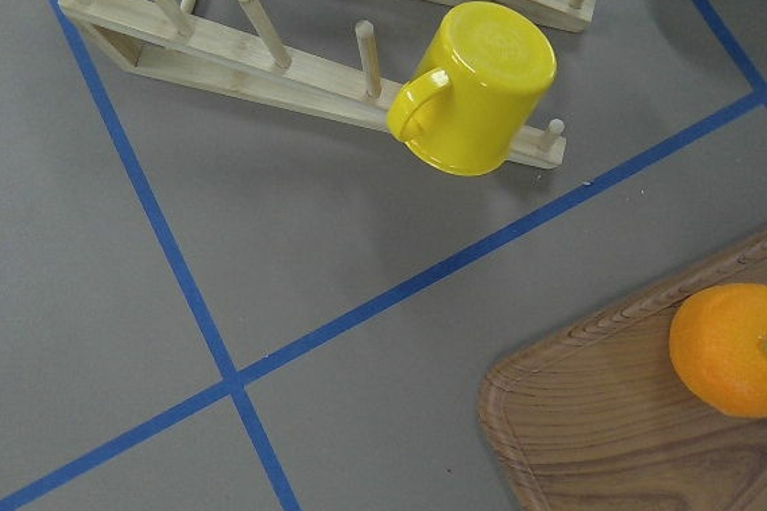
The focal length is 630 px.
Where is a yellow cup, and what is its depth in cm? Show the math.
Position in the image: (484, 70)
Edge pixels: (430, 163), (519, 14)
Size in the image = √((519 − 430)² + (163 − 14)²) = 174 px
True size ≈ 9.4 cm
Depth = focal length × true size ÷ size in the image = 630 × 9.4 ÷ 174 = 34.0 cm
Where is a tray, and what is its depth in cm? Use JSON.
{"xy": [604, 444], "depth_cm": 37.4}
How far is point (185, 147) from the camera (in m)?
0.434
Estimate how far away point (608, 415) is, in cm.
37.7
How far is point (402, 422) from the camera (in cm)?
39.2
